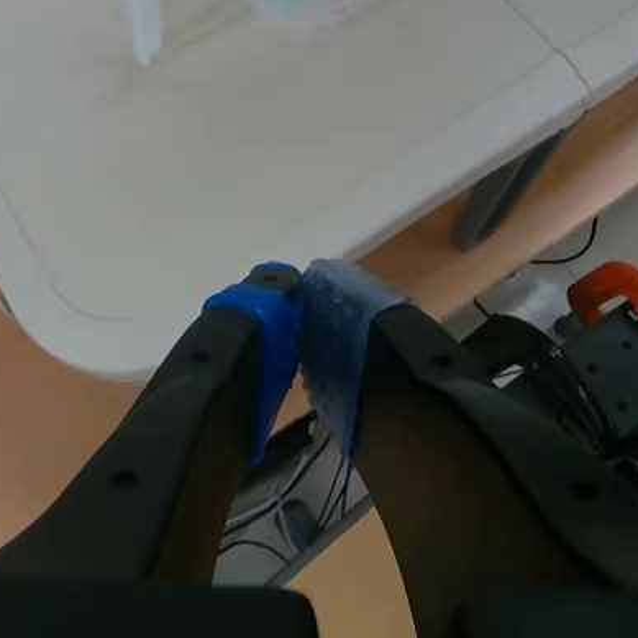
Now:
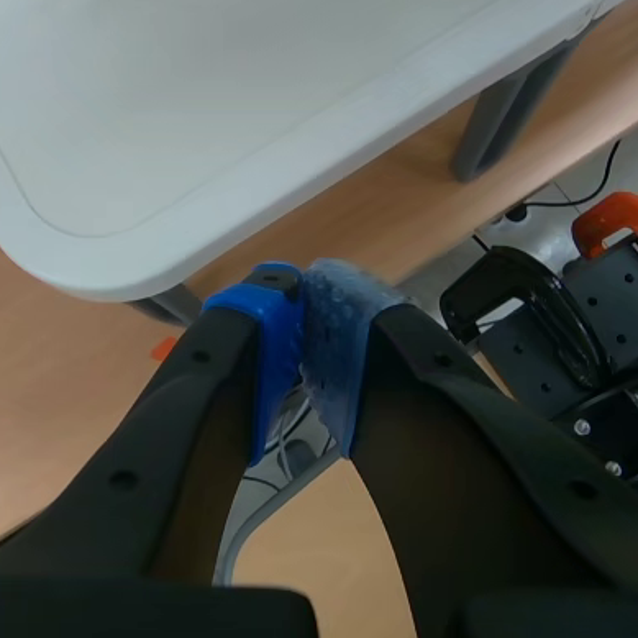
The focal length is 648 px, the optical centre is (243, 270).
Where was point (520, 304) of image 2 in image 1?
[522, 371]
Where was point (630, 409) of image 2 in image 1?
[635, 476]
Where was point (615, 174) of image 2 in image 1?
[601, 233]
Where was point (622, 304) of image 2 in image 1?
[621, 370]
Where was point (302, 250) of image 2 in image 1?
hidden
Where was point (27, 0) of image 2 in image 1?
[50, 90]
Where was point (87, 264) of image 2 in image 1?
[110, 347]
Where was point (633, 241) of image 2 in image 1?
[629, 309]
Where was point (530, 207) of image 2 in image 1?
[520, 264]
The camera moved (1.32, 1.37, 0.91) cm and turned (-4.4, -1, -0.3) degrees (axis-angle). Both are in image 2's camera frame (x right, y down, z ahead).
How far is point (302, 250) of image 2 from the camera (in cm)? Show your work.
Same point in image 1: hidden, so can't triangulate
Depth by eye ≈ 48.8 cm
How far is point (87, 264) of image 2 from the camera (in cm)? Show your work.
Same point in image 1: (110, 347)
Lens distortion: small
Corrected for the turn = (110, 347) rotated by (4.4, 1, 0.3) degrees = (122, 296)
Parallax in x = 122 − 87 = 35 px
Pixels from centre = 122 − 243 = -121 px
Depth = (focal length × move right − pixels from centre × move ahead) ÷ parallax = (648 × 1.32 − (-121) × 0.91) ÷ 35 = (855.36 − (-110.11)) ÷ 35 = 965.47 ÷ 35 = 27.6 cm
